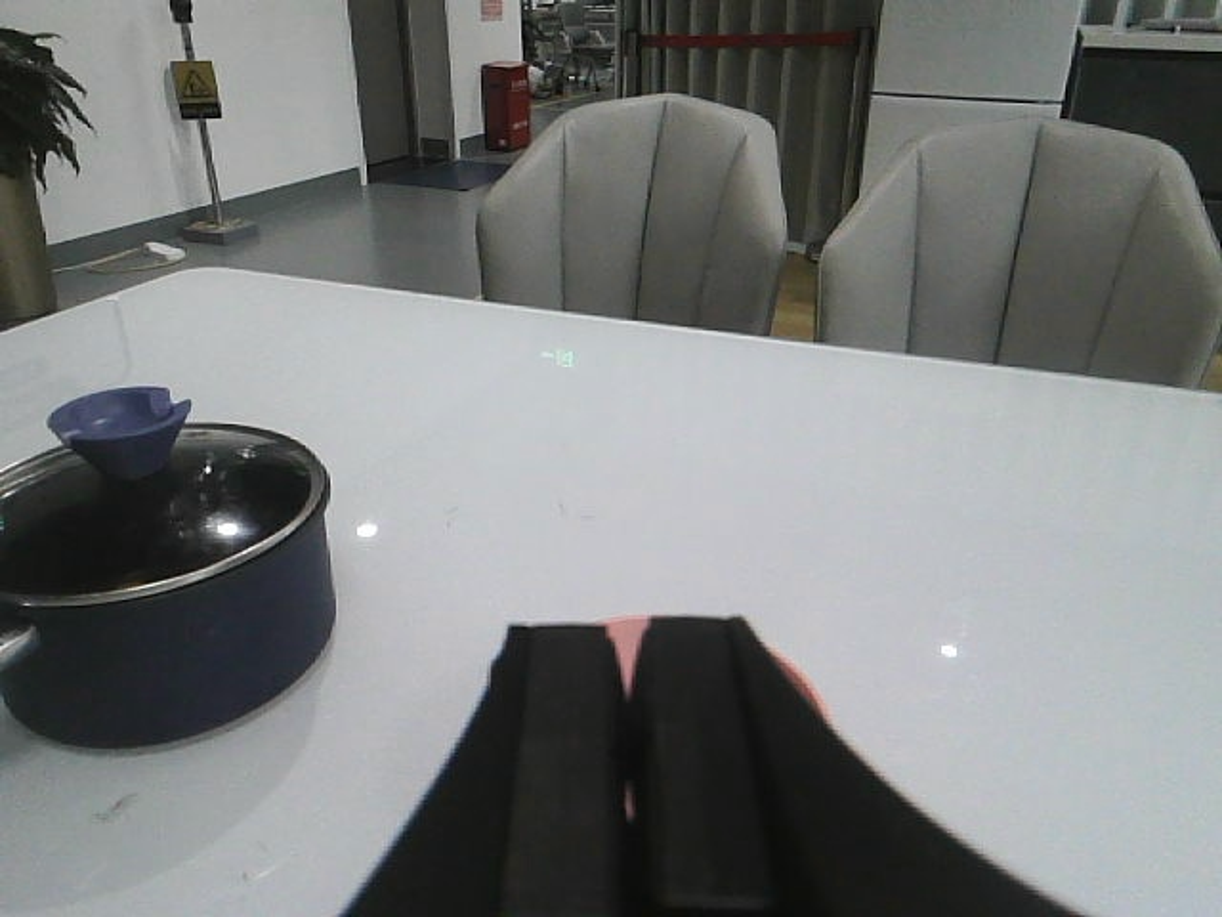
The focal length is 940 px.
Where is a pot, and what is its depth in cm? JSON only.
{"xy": [174, 640], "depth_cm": 40.9}
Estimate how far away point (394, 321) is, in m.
0.99
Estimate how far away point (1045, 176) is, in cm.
124.6
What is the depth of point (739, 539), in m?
0.61
